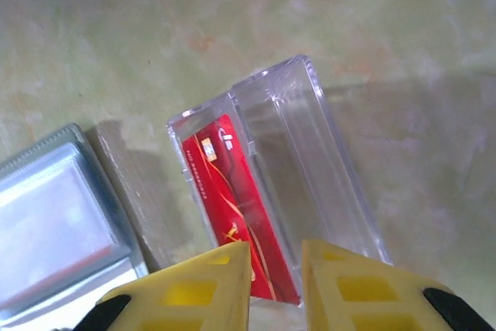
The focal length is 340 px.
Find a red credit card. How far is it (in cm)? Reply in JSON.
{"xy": [214, 155], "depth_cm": 15.8}
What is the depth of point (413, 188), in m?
0.18
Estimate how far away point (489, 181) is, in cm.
17.3
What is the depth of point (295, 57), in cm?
18.5
